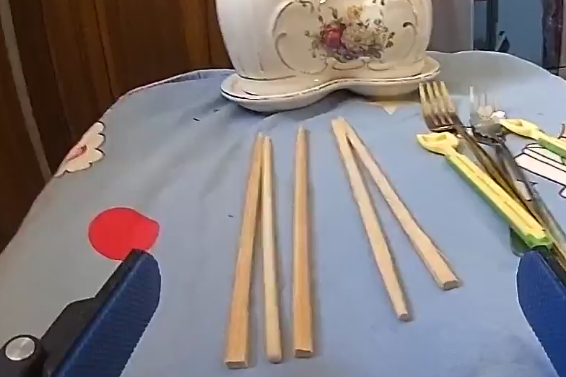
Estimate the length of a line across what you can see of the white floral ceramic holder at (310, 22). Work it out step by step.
Actual size ≈ 16.6 cm
Edge pixels: (217, 14), (430, 0)
Size in pixels = √((430 − 217)² + (14 − 0)²) = 213 px
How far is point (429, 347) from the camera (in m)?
0.14
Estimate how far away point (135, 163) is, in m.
0.28
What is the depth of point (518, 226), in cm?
18.2
